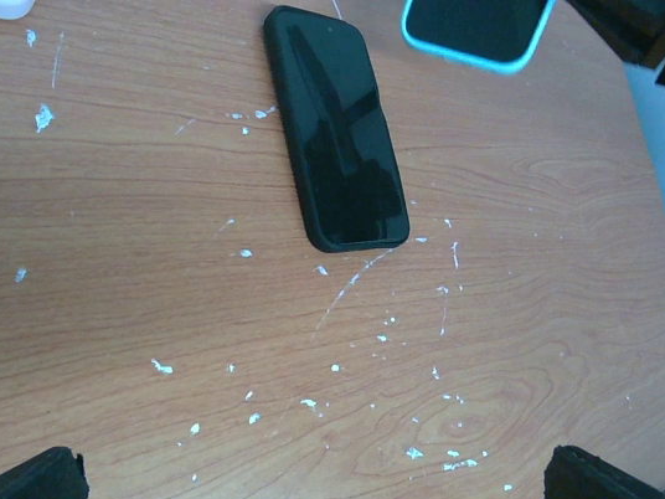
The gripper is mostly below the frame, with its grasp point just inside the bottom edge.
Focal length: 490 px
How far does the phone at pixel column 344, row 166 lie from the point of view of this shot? 288 millimeters
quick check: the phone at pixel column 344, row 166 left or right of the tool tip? right
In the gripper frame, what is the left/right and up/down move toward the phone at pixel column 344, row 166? 19 millimeters right; 22 millimeters up
